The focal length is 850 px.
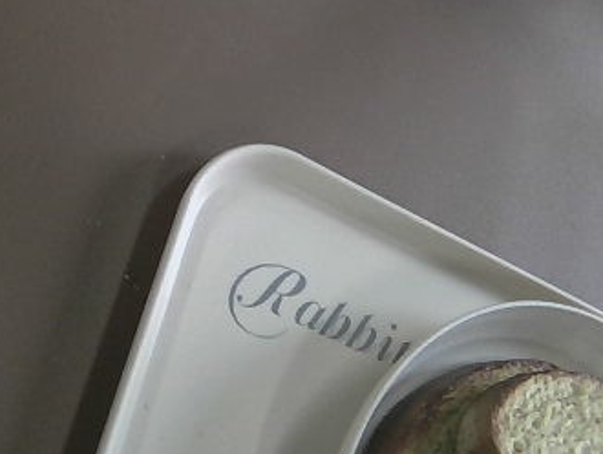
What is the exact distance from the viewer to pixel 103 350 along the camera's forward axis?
0.26 meters

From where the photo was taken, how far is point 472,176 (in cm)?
35.6

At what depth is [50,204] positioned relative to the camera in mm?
260

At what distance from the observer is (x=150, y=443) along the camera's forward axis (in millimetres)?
258

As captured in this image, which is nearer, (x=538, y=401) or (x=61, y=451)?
(x=61, y=451)

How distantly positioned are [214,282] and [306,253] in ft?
0.12

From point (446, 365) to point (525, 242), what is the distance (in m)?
0.07

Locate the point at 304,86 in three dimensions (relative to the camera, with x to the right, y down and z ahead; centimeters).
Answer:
(0.1, -5.3, 32.1)

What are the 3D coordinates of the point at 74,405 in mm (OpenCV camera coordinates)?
(-68, 53, 250)

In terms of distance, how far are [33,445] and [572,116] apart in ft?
0.91

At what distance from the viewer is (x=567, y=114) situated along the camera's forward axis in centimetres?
39.4

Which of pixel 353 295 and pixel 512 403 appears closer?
pixel 512 403

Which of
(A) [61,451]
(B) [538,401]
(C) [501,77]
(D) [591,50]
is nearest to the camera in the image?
(A) [61,451]

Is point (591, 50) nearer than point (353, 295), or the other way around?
point (353, 295)

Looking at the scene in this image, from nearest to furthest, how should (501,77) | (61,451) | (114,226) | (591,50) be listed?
(61,451)
(114,226)
(501,77)
(591,50)

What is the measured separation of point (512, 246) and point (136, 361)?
176mm

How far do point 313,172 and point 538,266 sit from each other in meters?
0.12

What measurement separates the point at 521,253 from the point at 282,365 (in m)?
0.13

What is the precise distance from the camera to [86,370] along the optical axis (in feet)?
0.83

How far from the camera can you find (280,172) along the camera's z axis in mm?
295

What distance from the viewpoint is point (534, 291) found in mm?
350

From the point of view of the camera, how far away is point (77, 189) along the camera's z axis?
0.27m

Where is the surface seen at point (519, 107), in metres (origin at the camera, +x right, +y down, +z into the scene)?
(0.095, -0.052, 0.379)
